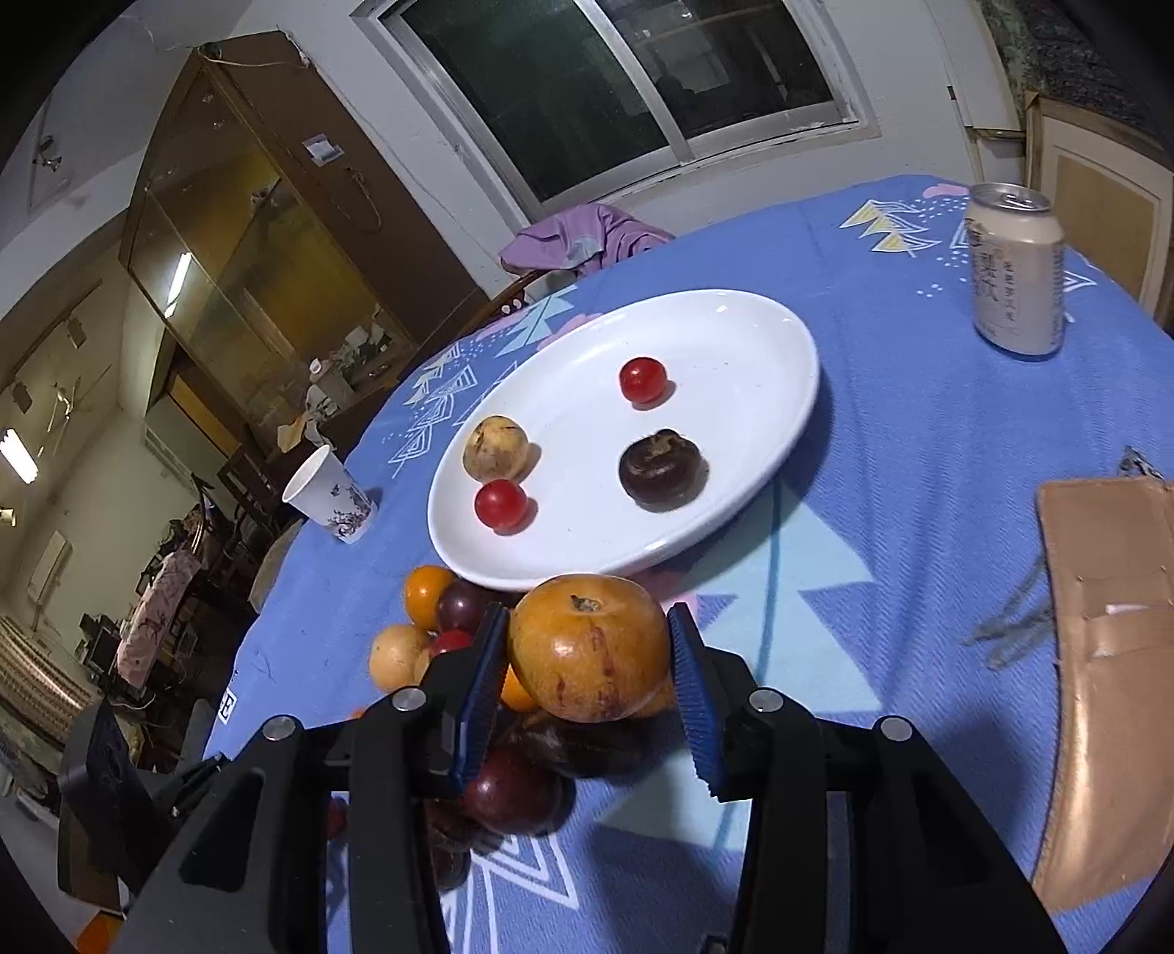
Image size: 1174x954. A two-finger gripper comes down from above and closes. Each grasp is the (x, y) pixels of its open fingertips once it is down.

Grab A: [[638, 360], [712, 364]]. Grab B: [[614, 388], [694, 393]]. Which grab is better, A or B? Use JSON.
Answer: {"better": "B", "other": "misses"}

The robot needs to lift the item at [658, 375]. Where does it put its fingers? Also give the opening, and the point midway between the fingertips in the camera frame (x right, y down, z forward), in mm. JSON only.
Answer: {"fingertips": [[617, 393], [687, 389]], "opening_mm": 54, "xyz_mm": [39, -70, 284]}

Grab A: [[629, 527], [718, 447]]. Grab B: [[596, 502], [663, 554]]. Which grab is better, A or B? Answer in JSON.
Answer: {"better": "A", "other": "misses"}

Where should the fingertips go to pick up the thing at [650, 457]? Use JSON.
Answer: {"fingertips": [[614, 512], [723, 450]]}

